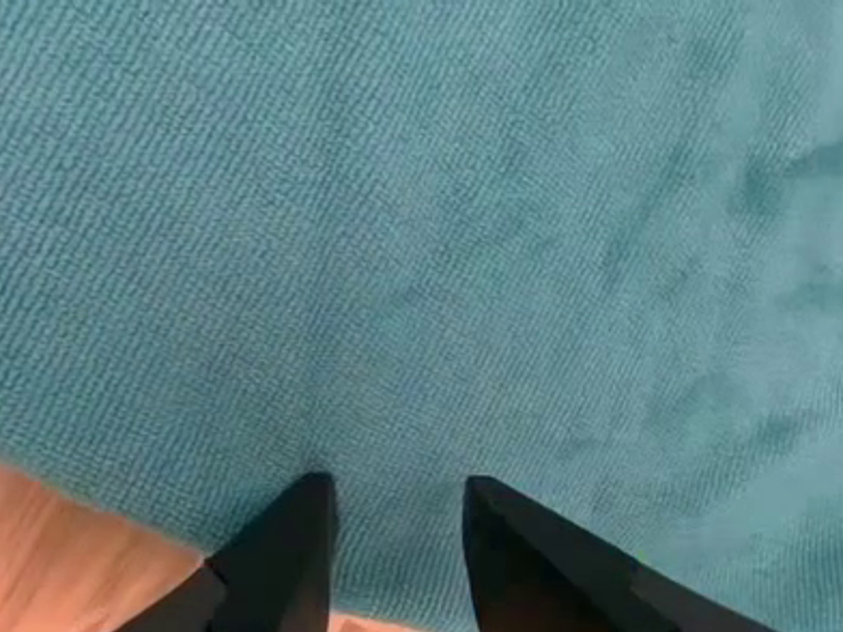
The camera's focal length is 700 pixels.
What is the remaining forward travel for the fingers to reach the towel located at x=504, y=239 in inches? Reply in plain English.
The approach depth from the fingertips to the towel located at x=504, y=239 is about 0.9 inches.
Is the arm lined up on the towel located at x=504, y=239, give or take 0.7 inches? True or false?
False.
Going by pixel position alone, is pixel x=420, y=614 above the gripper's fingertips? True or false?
False.
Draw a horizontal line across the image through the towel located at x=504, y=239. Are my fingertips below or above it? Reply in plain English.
The fingertips appear below the towel located at x=504, y=239 in the image.
